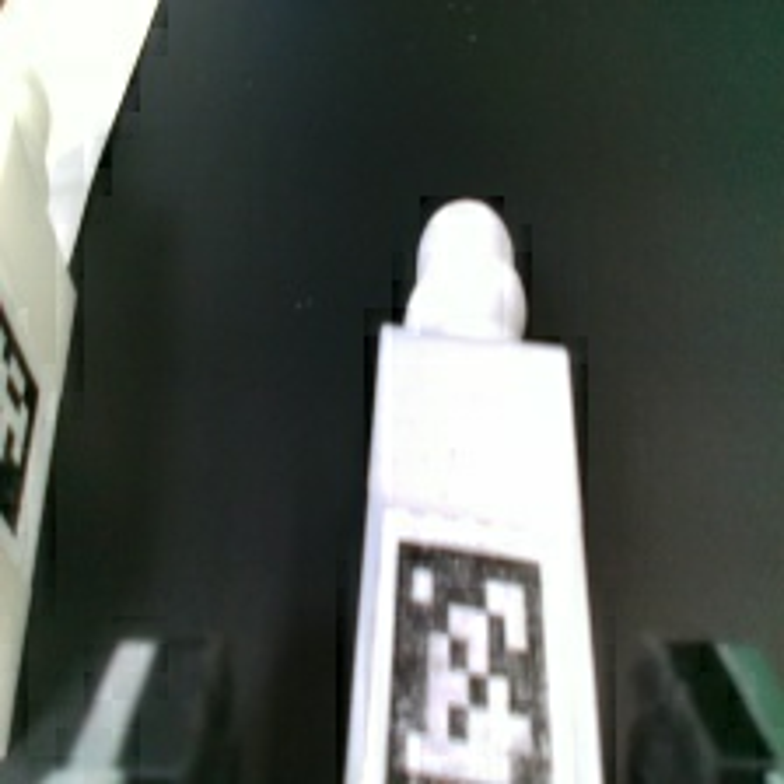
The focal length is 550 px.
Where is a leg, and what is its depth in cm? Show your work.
Location: (474, 526)
Opposite edges: (369, 495), (579, 495)
Apparent size = 579 - 369 = 210 px
True size ≈ 2.9 cm
Depth = focal length · true size / apparent size = 550 · 2.9 / 210 = 7.6 cm
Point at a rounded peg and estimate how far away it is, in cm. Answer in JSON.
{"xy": [474, 253], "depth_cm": 10.1}
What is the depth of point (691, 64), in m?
0.176
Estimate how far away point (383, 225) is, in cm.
14.4
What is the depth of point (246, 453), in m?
0.117
